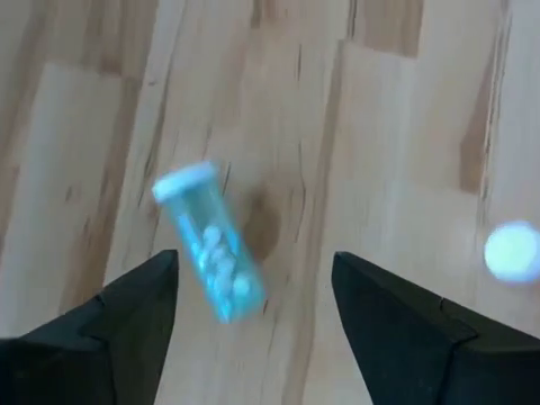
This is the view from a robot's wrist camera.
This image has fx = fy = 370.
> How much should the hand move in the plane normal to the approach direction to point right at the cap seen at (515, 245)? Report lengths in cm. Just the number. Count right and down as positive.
[12.5, 2.1]
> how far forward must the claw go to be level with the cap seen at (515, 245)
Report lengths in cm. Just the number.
5.7
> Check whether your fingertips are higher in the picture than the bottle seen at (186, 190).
no
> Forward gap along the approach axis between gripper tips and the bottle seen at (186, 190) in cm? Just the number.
4.3
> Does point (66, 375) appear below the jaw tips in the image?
yes
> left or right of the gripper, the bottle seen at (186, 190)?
left
